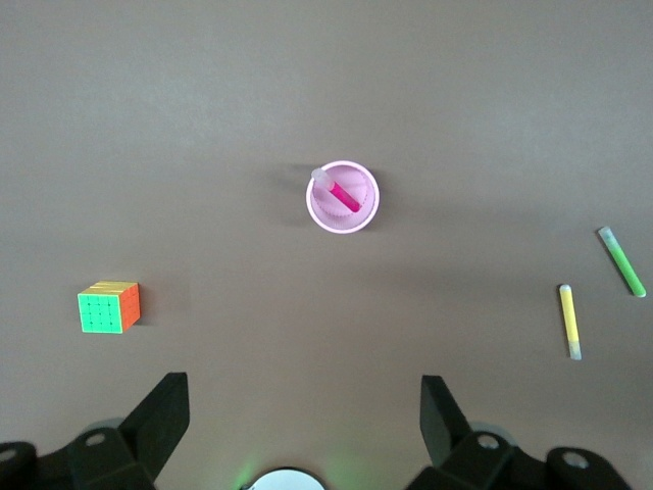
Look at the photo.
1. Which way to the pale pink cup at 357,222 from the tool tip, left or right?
Right.
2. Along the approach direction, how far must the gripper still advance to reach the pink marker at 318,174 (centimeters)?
~31.7 cm.
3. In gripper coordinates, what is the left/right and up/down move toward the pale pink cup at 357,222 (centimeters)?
Right by 4.7 cm / up by 6.6 cm.
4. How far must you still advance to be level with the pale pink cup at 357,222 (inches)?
~14.2 in.
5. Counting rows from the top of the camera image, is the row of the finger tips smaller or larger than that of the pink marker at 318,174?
Larger.
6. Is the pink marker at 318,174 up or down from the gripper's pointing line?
Up.
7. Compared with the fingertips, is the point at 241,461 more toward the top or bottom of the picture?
Bottom.
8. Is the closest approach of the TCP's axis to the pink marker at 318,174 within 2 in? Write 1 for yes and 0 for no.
0
